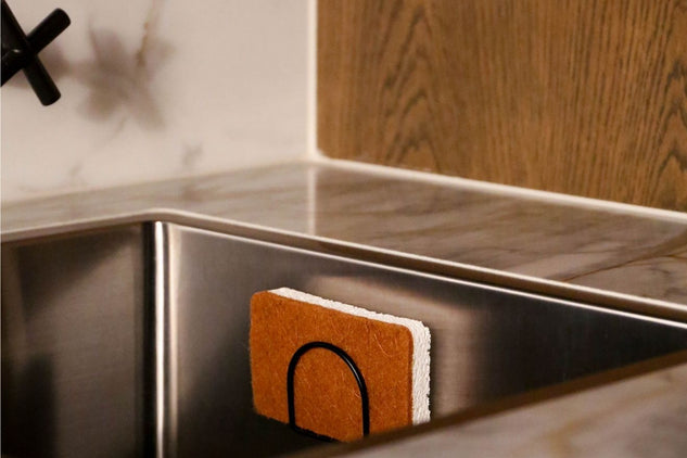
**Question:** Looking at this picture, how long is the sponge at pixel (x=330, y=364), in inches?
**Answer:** About 4.0 in, I think.

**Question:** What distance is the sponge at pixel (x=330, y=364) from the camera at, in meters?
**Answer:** Roughly 1.120 m.

